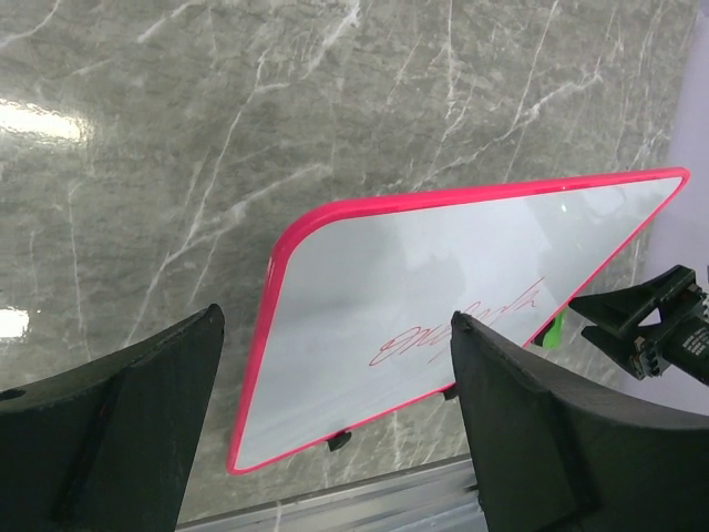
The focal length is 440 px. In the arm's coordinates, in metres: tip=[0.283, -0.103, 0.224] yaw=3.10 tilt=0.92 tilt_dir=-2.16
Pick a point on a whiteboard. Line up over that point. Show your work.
Whiteboard: at (370, 276)
Spot straight below the gripper: (279, 296)
Gap right in the picture ≈ 0.047 m
Gap up in the picture ≈ 0.005 m
Picture right, in the arm's axes = (cos(yaw), sin(yaw)) = (cos(3.10), sin(3.10)) = (-0.999, 0.042)
Picture up, in the arm's axes = (-sin(yaw), cos(yaw)) = (-0.042, -0.999)
Move = gap right × picture right + gap up × picture up = 0.047 × (-0.999, 0.042) + 0.005 × (-0.042, -0.999) = (-0.047, -0.003) m
Target = tip + move = (0.283, -0.103) + (-0.047, -0.003) = (0.236, -0.106) m
Length of the move = √((-0.047)² + (-0.003)²) = 0.047 m
Lined up before moving (within 0.02 m)? 0.047 ≥ 0.02, so no
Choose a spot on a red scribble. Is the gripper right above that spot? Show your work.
Red scribble: at (417, 337)
Spot straight below the gripper: (279, 296)
Gap right in the picture ≈ 0.128 m
Gap up in the picture ≈ -0.052 m
Picture right, in the arm's axes = (cos(yaw), sin(yaw)) = (cos(3.10), sin(3.10)) = (-0.999, 0.042)
Picture up, in the arm's axes = (-sin(yaw), cos(yaw)) = (-0.042, -0.999)
Move = gap right × picture right + gap up × picture up = 0.128 × (-0.999, 0.042) + (-0.052) × (-0.042, -0.999) = (-0.126, 0.057) m
Target = tip + move = (0.283, -0.103) + (-0.126, 0.057) = (0.157, -0.046) m
Length of the move = √((-0.126)² + 0.057²) = 0.138 m
Lined up (within 0.02 m)? 0.138 ≥ 0.02, so no
